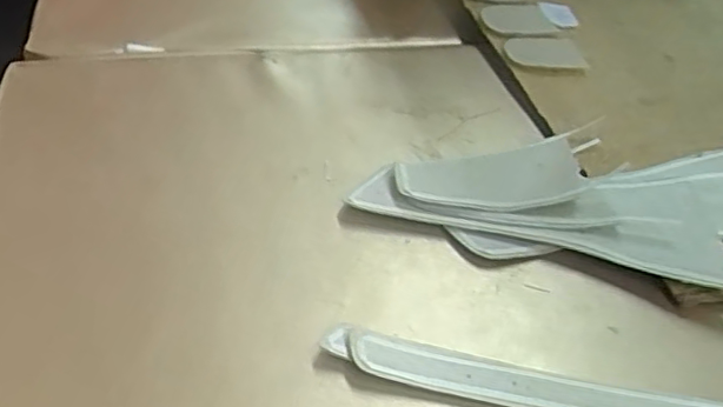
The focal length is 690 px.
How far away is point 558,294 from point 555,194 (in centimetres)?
4.8

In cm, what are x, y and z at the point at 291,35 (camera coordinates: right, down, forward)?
(-4.4, -10.6, 43.6)

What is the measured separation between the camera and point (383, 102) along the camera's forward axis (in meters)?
0.39

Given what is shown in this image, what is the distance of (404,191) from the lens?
0.32 m

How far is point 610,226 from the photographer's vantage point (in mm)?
306

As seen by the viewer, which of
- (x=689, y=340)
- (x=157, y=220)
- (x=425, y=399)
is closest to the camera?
(x=425, y=399)

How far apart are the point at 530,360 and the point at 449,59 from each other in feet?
0.72

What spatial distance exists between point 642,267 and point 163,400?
20.3cm

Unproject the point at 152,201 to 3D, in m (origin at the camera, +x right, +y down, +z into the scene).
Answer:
(-0.097, -0.001, 0.321)

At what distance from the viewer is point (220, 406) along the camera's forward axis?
244 millimetres

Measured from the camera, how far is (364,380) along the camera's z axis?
0.26 m

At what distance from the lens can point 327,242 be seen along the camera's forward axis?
12.06 inches

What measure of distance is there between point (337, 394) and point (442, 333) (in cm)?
5.0

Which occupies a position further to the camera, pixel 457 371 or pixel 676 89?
pixel 676 89

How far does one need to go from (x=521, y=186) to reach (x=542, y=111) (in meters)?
0.08

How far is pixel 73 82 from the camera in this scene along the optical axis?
37.9 centimetres

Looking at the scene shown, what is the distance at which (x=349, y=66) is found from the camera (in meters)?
0.41

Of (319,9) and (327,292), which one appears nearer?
(327,292)

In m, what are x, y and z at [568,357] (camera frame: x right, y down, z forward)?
(0.081, 0.060, 0.269)

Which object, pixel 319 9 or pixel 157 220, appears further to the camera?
pixel 319 9

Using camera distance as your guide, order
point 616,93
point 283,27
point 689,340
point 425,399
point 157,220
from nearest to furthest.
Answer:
1. point 425,399
2. point 689,340
3. point 157,220
4. point 616,93
5. point 283,27

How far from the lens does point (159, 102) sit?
0.37 metres

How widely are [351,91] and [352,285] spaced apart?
0.461ft
